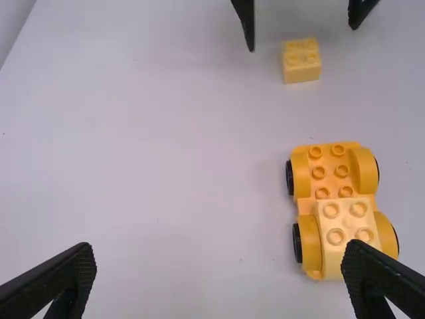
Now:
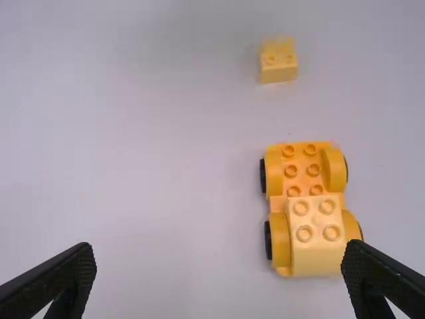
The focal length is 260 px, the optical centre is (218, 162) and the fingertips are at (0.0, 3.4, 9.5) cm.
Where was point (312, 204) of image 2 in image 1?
[343, 206]
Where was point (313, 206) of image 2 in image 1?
[344, 208]
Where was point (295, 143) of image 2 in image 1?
[322, 144]
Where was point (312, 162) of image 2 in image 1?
[340, 163]
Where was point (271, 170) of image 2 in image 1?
[298, 172]
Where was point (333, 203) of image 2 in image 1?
[364, 205]
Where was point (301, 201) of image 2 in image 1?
[331, 203]
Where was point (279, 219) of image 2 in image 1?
[309, 222]
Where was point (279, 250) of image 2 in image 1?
[310, 253]
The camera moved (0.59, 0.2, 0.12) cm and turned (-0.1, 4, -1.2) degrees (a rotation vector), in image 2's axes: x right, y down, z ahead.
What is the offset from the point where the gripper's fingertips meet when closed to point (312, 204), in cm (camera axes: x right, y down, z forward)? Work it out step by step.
Same point in image 1: (343, 206)
Lens distortion: small
Corrected for the turn = (343, 206) rotated by (0.1, -4, 1.2) degrees = (320, 207)
Disparity in x = 320 - 312 = 8 px, too small to triangulate
Depth by eye ≈ 16.5 cm
Right of the camera = (x - centre x) · depth / focal length = (312 - 218) · 16.5 / 260 = 6.0 cm
Down from the camera = (y - centre y) · depth / focal length = (204 - 162) · 16.5 / 260 = 2.7 cm
From the fingertips = (right, down, depth) - fingertips = (6.0, 2.7, 16.5) - (0.0, 3.4, 9.5) = (6.0, -0.7, 7.0) cm
Would closing now pinch that exact spot? no
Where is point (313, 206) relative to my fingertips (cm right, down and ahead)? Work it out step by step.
Same point in image 1: (344, 208)
Lens distortion: small
Corrected for the turn = (344, 208) rotated by (0.1, -4, 1.2) degrees = (321, 209)
Disparity in x = 321 - 313 = 8 px, too small to triangulate
Depth by eye ≈ 16.4 cm
Right of the camera = (x - centre x) · depth / focal length = (313 - 218) · 16.4 / 260 = 6.0 cm
Down from the camera = (y - centre y) · depth / focal length = (206 - 162) · 16.4 / 260 = 2.8 cm
From the fingertips = (right, down, depth) - fingertips = (6.0, 2.8, 16.4) - (0.0, 3.4, 9.5) = (6.0, -0.6, 6.9) cm
Would closing now pinch that exact spot? no
